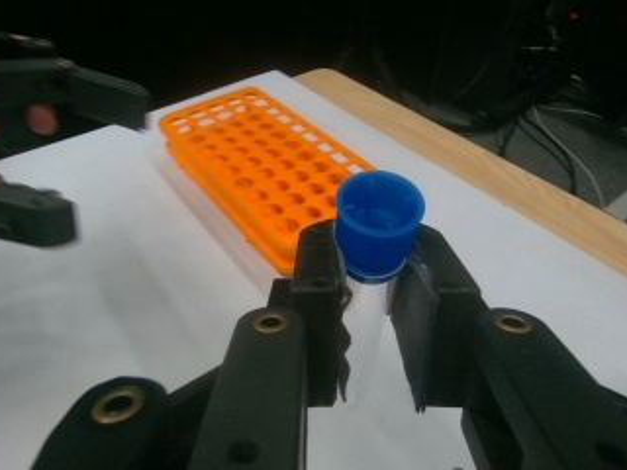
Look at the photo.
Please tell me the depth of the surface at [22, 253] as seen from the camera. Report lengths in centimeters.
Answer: approx. 38.0 centimeters
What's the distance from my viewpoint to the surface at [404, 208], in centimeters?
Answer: approx. 8.3 centimeters
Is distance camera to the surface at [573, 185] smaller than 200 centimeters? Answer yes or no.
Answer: yes
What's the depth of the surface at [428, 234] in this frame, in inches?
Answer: approx. 3.9 inches
